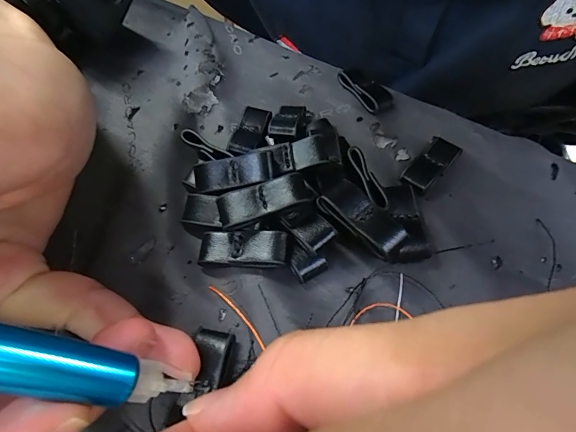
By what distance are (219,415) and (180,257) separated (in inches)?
2.40

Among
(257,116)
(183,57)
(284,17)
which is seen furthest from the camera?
(284,17)

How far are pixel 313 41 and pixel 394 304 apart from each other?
0.616ft

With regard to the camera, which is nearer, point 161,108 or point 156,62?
point 161,108

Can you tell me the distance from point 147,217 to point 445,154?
0.360ft

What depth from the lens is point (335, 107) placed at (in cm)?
15.7

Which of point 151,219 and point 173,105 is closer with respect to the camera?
point 151,219

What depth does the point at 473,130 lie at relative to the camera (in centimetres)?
14.9

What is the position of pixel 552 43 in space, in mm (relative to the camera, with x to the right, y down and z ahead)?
(130, -85, 176)

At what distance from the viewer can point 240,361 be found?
0.338ft

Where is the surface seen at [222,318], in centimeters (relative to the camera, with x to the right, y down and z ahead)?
(-1.9, 3.0, 11.0)

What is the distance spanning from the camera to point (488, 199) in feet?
0.43

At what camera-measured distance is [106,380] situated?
0.07m

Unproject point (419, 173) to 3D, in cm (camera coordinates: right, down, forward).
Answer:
(4.7, -1.5, 13.1)

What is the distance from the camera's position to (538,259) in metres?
0.12

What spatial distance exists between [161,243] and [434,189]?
0.10 meters

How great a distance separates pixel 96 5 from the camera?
0.15 m

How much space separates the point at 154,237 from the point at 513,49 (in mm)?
189

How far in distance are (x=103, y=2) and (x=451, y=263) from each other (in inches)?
6.75

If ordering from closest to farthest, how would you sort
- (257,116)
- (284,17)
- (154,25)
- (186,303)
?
(186,303) < (257,116) < (154,25) < (284,17)

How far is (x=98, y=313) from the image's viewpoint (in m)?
0.10

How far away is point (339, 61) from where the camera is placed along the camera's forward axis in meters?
0.23

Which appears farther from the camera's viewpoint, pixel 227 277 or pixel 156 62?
pixel 156 62
